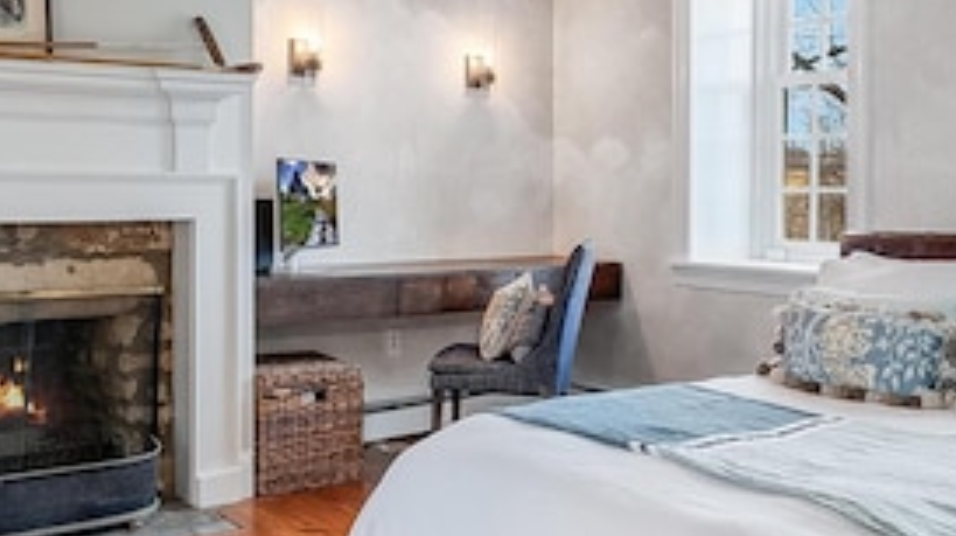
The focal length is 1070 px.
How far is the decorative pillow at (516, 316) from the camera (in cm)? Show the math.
Opposite edges: (533, 272), (495, 360)
Actual span ≈ 39.5 cm
Span in pixels = √((533 − 495)² + (360 − 272)²) = 96 px
Distance = focal length × actual span ÷ span in pixels = 1070 × 39.5 ÷ 96 = 440.3 cm
